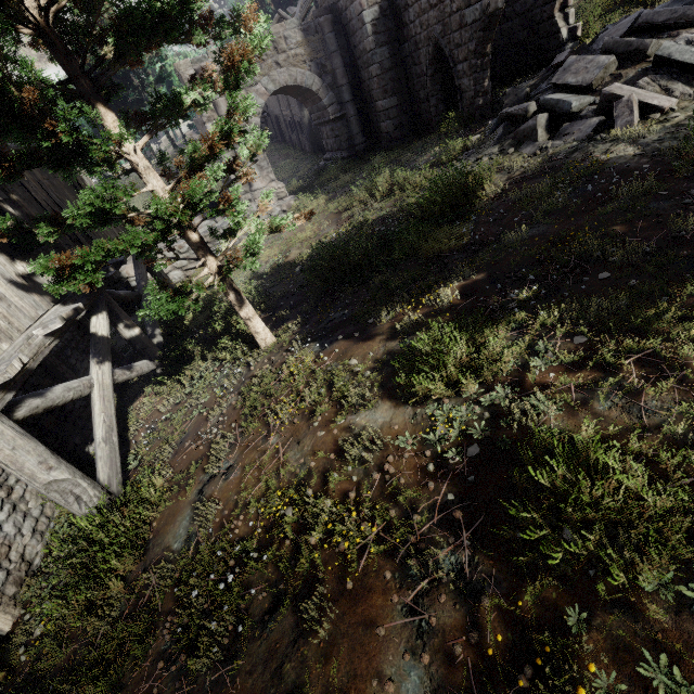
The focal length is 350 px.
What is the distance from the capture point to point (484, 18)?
31.9 feet

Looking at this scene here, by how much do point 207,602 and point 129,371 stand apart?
5.66m

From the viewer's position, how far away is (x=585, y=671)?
6.64 feet

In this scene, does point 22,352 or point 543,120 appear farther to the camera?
point 543,120

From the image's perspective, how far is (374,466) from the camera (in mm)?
3920

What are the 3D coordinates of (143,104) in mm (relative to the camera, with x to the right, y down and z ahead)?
(-22888, -27283, 39062)

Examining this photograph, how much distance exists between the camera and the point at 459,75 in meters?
11.6

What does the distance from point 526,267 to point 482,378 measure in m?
2.06

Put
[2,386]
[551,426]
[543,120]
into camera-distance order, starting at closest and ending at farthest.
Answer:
[551,426]
[2,386]
[543,120]

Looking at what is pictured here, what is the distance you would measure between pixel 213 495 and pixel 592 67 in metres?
11.4

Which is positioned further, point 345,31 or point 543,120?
point 345,31

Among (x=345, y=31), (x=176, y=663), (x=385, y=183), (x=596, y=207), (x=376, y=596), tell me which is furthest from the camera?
(x=345, y=31)

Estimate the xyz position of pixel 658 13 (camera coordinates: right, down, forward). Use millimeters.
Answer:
(6735, -7203, 7496)

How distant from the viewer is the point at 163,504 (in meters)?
5.23

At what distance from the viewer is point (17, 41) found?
6.04 m

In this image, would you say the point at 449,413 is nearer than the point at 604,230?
Yes

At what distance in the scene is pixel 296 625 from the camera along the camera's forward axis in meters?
3.08

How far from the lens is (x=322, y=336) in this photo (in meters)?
6.64

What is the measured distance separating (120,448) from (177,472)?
10.6 feet

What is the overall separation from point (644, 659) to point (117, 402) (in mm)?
11656

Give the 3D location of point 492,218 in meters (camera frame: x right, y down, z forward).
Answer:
(2.76, -2.43, 6.57)

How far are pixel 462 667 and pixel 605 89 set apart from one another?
9581 mm

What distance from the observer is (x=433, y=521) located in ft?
10.4
